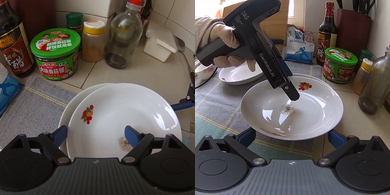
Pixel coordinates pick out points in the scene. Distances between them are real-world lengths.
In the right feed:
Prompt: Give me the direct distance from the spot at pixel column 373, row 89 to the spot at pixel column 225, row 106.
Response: Best guess: 35.2 cm.

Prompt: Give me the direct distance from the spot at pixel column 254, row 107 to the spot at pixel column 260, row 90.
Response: Best guess: 3.4 cm.

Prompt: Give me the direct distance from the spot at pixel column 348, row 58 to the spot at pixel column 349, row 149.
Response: Best guess: 29.3 cm.

